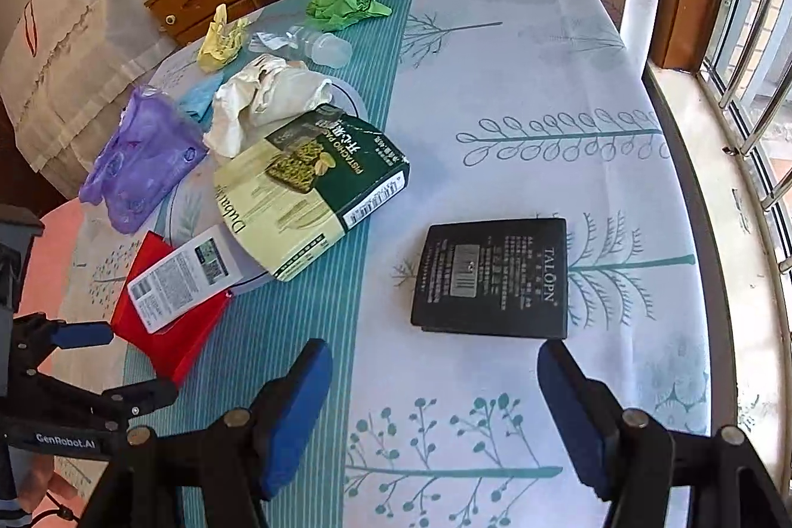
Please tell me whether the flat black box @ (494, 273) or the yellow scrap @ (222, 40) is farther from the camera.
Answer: yellow scrap
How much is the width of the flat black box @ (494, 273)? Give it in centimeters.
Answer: 7.2
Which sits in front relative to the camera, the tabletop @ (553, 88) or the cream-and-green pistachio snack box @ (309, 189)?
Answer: cream-and-green pistachio snack box
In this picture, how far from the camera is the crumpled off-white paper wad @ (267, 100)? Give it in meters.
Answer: 0.192
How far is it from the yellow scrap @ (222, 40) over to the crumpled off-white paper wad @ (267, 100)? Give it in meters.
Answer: 0.226
